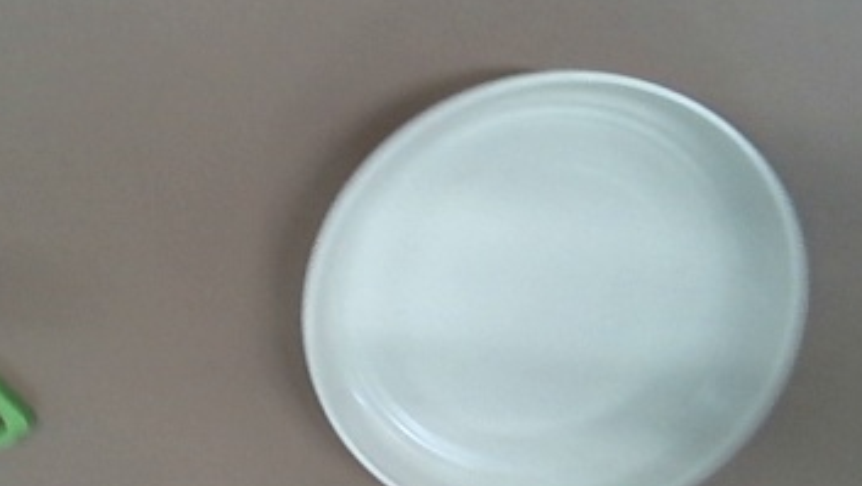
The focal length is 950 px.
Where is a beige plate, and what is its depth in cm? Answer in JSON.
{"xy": [555, 299], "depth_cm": 39.6}
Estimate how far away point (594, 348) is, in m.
0.405
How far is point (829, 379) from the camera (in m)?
0.415
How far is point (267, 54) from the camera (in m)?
0.362
